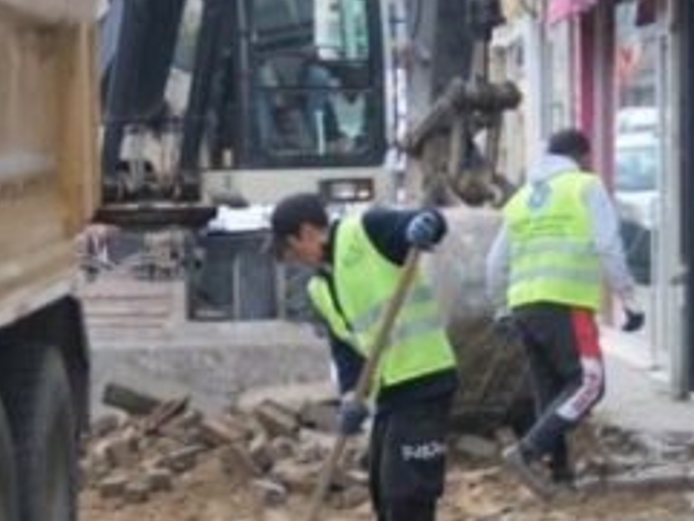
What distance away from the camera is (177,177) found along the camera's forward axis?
15.9 m

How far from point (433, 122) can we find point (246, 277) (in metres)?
5.38

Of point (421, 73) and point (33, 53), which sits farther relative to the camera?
point (421, 73)

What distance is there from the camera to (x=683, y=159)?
43.8ft

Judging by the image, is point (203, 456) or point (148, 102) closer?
point (203, 456)

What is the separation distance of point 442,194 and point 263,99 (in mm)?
5192

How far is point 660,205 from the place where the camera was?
14.1 m

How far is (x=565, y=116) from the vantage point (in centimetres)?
2111

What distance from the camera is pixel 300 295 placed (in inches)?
637

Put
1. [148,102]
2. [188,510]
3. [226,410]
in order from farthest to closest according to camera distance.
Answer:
1. [148,102]
2. [226,410]
3. [188,510]

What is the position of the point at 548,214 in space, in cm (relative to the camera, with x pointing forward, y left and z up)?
(1005, -96, 22)

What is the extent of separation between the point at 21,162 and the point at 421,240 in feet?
5.07

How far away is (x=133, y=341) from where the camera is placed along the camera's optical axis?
13.1 metres

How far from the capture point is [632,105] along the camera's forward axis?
55.1 ft

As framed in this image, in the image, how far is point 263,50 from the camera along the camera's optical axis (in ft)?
54.4

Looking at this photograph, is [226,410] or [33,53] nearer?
[33,53]

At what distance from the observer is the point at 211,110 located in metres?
16.5

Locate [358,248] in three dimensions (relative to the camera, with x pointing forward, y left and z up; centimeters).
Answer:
(796, -4, 4)

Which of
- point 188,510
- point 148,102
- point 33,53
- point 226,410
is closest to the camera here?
point 33,53

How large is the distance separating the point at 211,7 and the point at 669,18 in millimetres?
4112

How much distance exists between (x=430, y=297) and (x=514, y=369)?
10.7 ft

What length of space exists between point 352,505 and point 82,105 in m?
3.37

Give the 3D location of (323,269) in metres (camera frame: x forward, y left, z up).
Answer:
(8.09, 0.09, -0.03)
